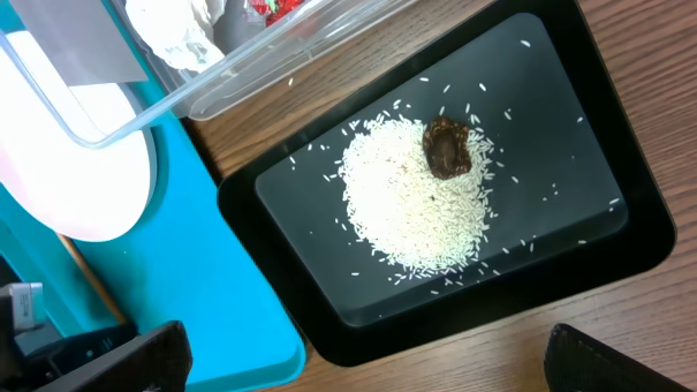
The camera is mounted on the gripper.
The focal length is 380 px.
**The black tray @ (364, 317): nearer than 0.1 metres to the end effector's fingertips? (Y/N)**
N

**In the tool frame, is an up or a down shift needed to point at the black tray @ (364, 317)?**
down

